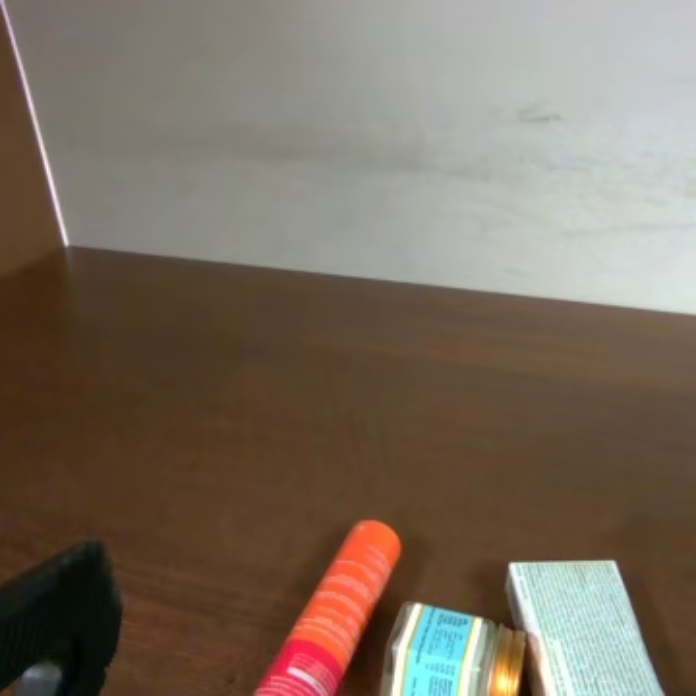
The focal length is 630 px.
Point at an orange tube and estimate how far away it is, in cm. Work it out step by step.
Position in the image: (316, 656)
Edge pixels: (309, 603), (361, 634)
Size in the image = sqrt((361 - 309)^2 + (634 - 603)^2) = 61 px
Physical size: about 2.5 cm
Distance from the camera = focal length * physical size / size in the image = 630 * 2.5 / 61 = 25.8 cm
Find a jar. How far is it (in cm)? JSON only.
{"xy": [453, 654], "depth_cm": 23.8}
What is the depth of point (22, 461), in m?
0.387
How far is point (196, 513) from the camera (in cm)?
35.2
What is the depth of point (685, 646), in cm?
28.6
